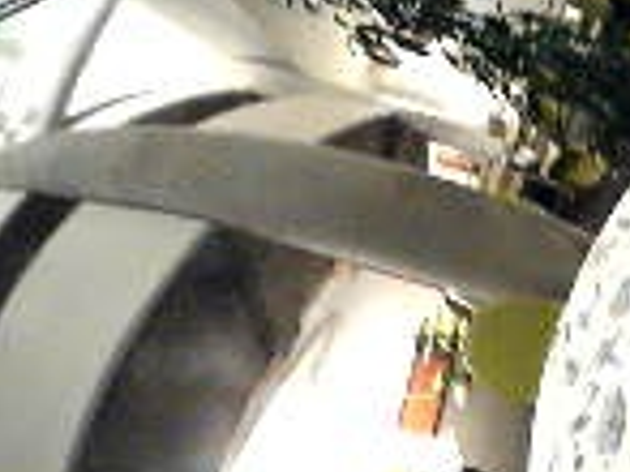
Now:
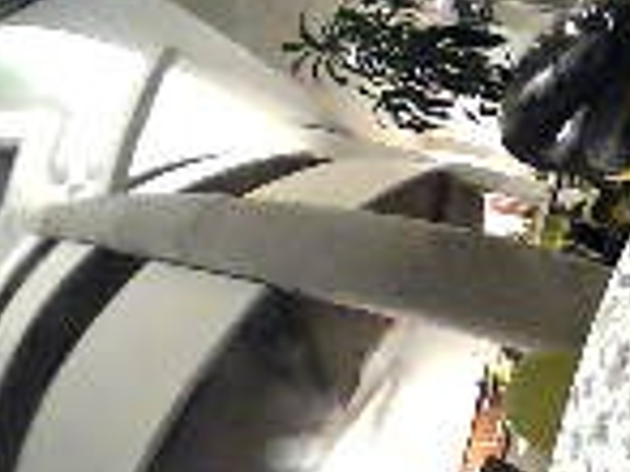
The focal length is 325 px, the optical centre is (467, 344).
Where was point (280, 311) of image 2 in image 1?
[220, 254]
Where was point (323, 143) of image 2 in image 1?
[267, 80]
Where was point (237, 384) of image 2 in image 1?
[178, 331]
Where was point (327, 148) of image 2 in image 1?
[271, 84]
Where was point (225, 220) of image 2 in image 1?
[169, 152]
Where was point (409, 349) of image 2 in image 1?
[344, 301]
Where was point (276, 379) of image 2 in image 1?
[214, 329]
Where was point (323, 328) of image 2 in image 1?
[264, 274]
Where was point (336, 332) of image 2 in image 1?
[279, 277]
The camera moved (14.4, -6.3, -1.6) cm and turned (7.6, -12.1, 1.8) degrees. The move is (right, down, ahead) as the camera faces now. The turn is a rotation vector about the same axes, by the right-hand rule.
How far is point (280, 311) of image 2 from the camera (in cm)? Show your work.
Match in image 1: (220, 254)
Lens distortion: too large to triangulate
Depth ≈ 203.5 cm
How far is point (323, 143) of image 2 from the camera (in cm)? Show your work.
Match in image 1: (267, 80)
Lens distortion: too large to triangulate
Depth ≈ 433.0 cm
